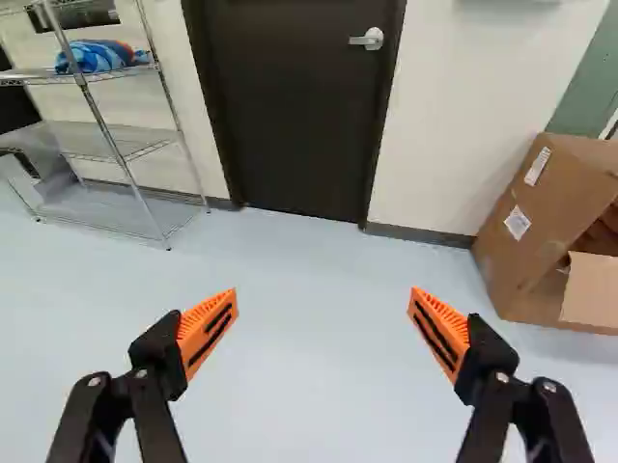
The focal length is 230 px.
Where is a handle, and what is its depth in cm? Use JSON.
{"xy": [367, 40], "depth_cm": 93.8}
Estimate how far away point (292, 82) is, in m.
1.147
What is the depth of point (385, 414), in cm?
75.5
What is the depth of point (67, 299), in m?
1.064
